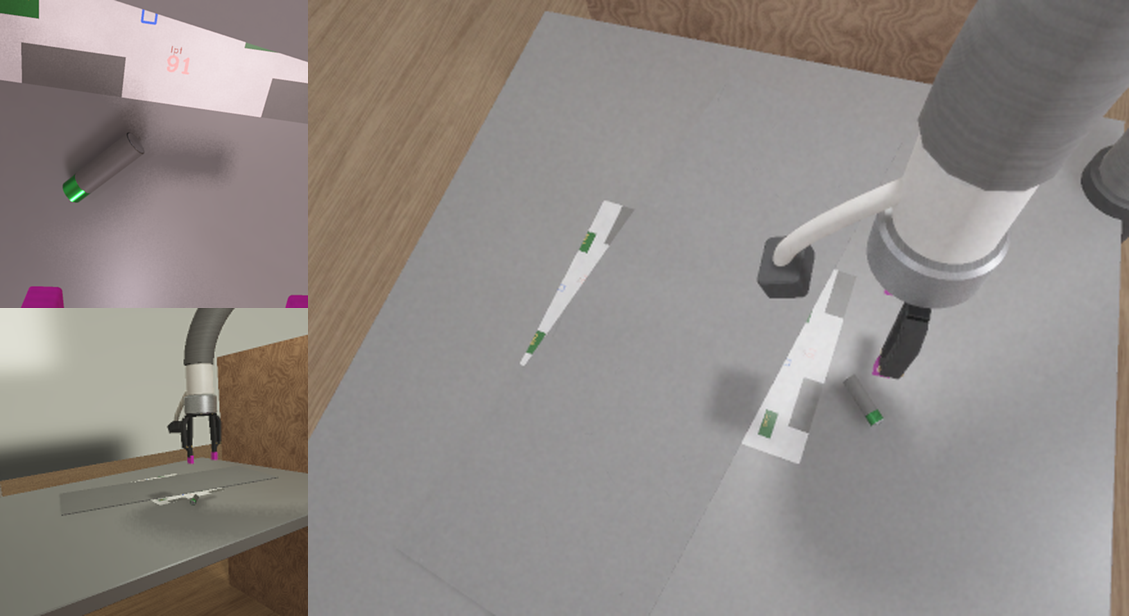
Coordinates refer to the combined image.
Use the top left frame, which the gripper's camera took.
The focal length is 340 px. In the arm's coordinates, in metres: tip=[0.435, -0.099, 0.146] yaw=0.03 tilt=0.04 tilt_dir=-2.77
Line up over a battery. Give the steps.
Battery: pixel (103, 167)
Going straight down, the gripper lands at: (169, 162)
Gap right in the picture ~ -0.035 m
Gap up in the picture ~ 0.002 m
Picture right, in the arm's axes = (cos(yaw), sin(yaw)) = (cos(0.03), sin(0.03)) = (1.000, 0.030)
Picture up, in the arm's axes = (-sin(yaw), cos(yaw)) = (-0.030, 1.000)
Move = gap right * picture right + gap up * picture up = -0.035 * (1.000, 0.030) + 0.002 * (-0.030, 1.000) = (-0.035, 0.001) m
New position = tip + move = (0.435, -0.099) + (-0.035, 0.001) = (0.400, -0.098) m
Distance to move = sqrt((-0.035)**2 + 0.001**2) = 0.035 m
Lined up to begin with (within 0.02 m)? 0.035 >= 0.02, so no
